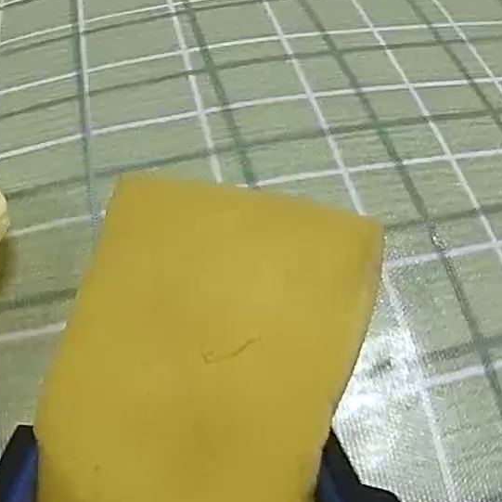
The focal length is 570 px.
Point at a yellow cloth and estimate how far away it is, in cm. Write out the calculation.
Location: (218, 320)
Opposite edges: (42, 392), (321, 444)
Apparent size = sqrt((321 - 42)^2 + (444 - 392)^2) = 284 px
Real size ≈ 5.7 cm
Distance = focal length * real size / apparent size = 570 * 5.7 / 284 = 11.4 cm
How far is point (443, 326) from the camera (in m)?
0.13
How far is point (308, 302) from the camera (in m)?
0.11
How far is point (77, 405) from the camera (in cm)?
11.3
